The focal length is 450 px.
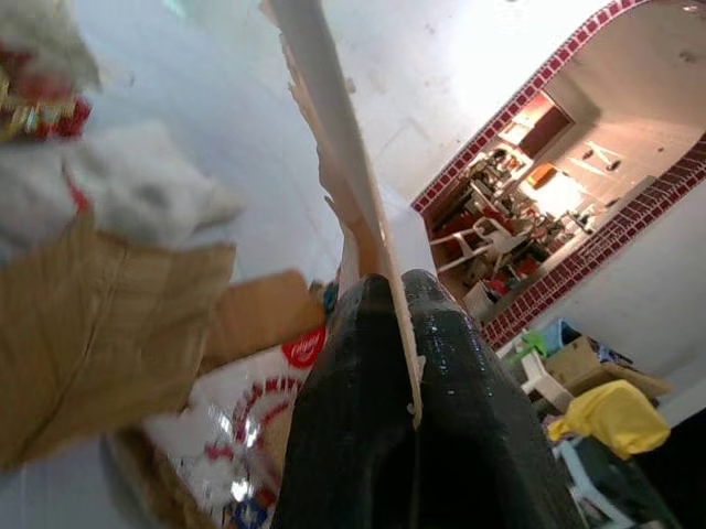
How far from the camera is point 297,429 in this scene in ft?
0.208

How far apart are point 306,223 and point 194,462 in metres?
0.302

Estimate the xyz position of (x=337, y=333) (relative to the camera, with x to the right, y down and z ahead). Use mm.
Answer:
(-3, 11, 68)

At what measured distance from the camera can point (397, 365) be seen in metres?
0.062

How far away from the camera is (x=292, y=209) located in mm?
428

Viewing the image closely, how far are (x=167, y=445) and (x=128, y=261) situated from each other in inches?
2.86

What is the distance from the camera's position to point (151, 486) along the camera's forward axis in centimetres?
13.4

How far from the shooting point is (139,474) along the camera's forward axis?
134 millimetres

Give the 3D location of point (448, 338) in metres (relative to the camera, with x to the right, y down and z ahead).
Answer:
(0.014, 0.011, 0.064)

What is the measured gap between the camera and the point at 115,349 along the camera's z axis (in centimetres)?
15.6

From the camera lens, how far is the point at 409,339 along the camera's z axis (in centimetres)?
6.1

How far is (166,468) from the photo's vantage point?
137 millimetres

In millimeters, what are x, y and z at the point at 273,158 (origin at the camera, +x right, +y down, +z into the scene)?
(-89, -112, 498)

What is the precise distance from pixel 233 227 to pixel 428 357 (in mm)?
270

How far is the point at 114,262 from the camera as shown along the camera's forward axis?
17.7cm

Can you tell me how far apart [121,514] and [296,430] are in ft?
0.323
